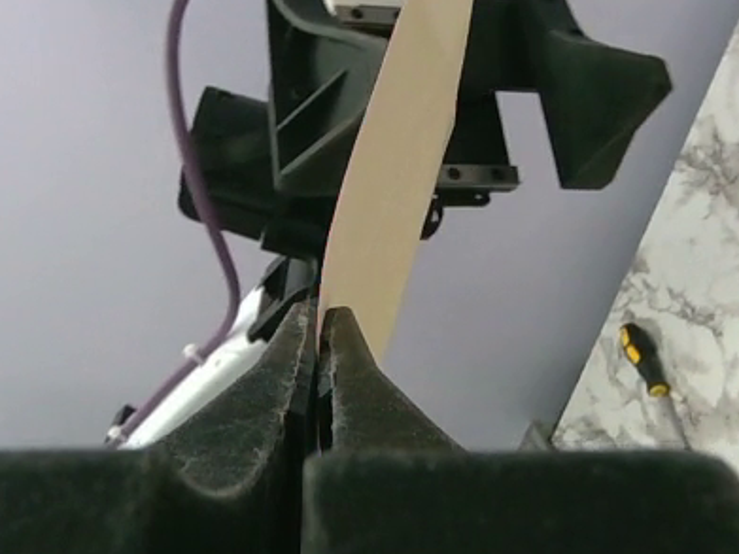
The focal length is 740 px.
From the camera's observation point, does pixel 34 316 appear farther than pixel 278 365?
Yes

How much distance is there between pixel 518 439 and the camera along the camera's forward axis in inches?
36.64

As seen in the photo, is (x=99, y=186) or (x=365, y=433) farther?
(x=99, y=186)

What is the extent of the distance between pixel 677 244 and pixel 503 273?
0.196 meters

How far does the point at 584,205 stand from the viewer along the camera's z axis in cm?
82.7

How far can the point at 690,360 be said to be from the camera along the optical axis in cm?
66.1

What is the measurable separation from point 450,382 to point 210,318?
0.293 meters

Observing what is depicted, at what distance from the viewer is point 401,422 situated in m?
0.087

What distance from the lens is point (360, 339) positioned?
12.1 cm

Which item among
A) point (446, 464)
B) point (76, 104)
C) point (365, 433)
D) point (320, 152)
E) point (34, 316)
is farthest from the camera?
point (34, 316)

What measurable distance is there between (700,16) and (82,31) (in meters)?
0.639

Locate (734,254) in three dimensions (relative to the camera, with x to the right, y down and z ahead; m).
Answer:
(0.313, -0.020, 0.639)

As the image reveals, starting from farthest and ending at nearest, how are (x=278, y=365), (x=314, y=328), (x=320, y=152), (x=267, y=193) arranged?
1. (x=267, y=193)
2. (x=320, y=152)
3. (x=314, y=328)
4. (x=278, y=365)

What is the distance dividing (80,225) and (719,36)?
27.99 inches

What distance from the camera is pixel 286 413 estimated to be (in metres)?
0.091

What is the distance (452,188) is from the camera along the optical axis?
1.011ft

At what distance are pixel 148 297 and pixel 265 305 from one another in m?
0.425

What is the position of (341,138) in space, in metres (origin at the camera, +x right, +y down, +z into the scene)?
(-0.010, -0.047, 0.247)

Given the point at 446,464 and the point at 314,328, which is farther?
the point at 314,328

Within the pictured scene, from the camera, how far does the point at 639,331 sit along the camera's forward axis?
2.380 feet

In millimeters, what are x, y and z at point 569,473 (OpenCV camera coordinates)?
(9, 9, 35)

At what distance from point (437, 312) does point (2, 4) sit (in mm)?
563

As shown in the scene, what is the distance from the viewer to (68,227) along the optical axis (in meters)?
0.789
